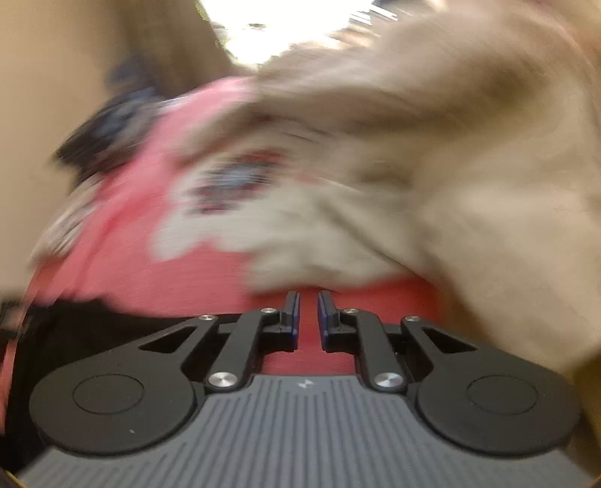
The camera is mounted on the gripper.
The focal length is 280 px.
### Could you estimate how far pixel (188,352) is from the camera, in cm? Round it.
7

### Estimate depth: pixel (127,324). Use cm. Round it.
23

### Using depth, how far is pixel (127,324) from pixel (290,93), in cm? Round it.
30

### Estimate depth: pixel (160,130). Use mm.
583

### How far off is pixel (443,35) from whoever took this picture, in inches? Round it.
6

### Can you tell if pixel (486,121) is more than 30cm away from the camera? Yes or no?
no

